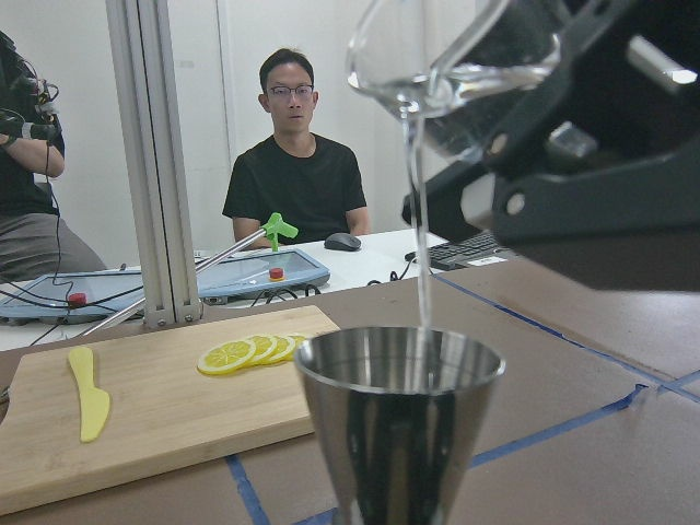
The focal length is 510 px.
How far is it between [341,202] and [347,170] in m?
0.12

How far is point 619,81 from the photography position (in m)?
0.12

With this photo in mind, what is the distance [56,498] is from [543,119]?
1.284 ft

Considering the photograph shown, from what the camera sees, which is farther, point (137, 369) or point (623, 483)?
point (137, 369)

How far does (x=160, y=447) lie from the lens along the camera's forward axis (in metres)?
0.38

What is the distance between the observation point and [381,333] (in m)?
0.16

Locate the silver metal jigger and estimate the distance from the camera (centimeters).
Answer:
[399,421], 12.1 centimeters

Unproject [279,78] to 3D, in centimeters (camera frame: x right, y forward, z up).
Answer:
(-23.1, 165.4, 60.9)

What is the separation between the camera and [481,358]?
0.15 m

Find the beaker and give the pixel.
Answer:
[459,55]

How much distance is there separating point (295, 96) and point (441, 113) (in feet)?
5.28

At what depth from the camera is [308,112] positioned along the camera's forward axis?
1.71 m

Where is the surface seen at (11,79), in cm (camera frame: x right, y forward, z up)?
(-68.9, 102.7, 37.8)

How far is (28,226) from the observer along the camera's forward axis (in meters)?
1.39

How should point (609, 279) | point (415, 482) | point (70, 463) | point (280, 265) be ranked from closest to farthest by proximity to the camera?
point (609, 279), point (415, 482), point (70, 463), point (280, 265)

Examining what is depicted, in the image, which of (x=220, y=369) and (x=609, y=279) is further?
(x=220, y=369)

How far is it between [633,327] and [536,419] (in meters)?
0.26

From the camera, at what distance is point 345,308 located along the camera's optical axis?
69.4 centimetres

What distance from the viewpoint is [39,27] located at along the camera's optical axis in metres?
2.07
